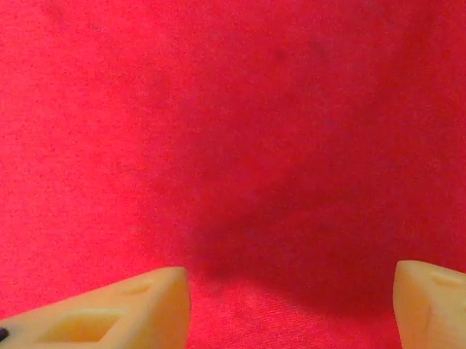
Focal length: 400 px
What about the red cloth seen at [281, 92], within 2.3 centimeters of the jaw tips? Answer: No.
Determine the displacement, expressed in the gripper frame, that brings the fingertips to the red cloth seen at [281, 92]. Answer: 0.2 centimeters left / 3.4 centimeters up / 3.6 centimeters forward.
